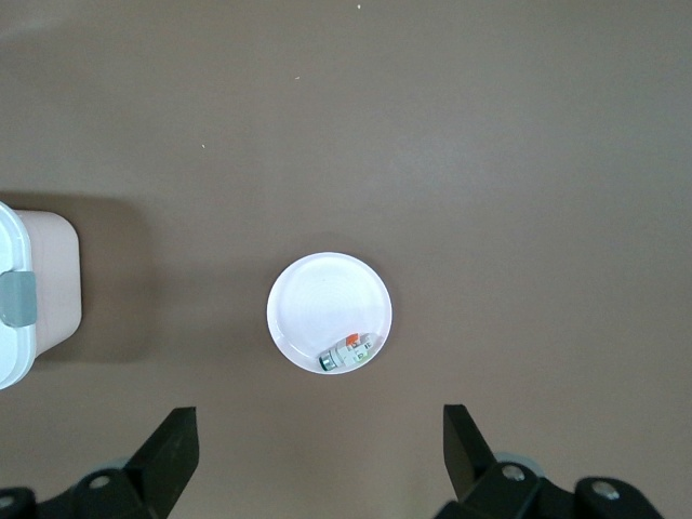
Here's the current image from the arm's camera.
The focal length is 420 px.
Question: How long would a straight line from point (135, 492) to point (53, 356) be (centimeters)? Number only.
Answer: 69.9

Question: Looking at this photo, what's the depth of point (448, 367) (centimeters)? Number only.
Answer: 64.3

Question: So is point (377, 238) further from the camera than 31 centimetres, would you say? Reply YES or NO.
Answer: YES

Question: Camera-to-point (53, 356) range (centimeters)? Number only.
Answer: 65.6

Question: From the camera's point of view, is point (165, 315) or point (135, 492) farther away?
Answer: point (165, 315)

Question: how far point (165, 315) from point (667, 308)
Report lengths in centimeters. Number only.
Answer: 76.1

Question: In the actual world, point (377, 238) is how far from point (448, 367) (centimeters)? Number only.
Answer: 22.6

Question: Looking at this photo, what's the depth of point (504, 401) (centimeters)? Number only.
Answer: 64.7

